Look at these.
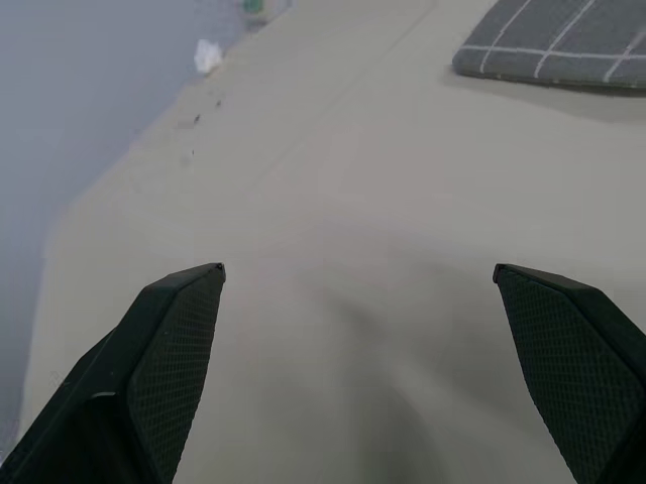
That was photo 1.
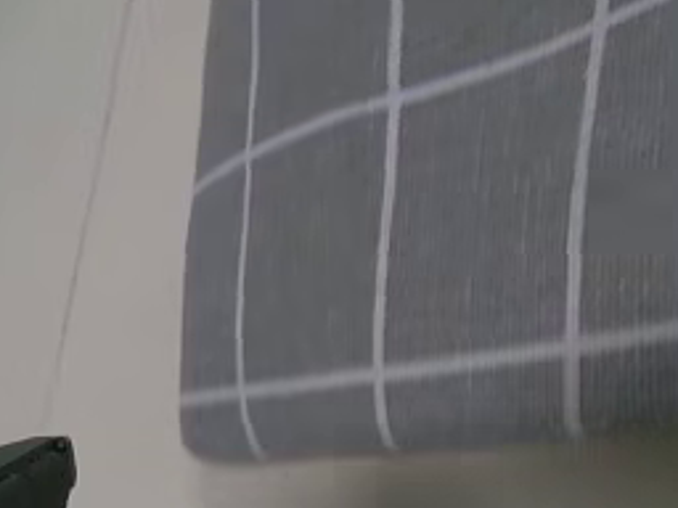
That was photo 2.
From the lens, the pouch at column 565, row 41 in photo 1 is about 18.2 centimetres away.
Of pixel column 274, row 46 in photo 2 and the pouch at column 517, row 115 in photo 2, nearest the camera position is the pouch at column 517, row 115 in photo 2.
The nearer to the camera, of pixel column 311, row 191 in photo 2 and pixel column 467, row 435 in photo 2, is pixel column 467, row 435 in photo 2.
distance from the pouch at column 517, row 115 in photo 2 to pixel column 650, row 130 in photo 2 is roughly 2.1 centimetres
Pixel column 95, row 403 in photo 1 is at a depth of 5.5 centimetres.
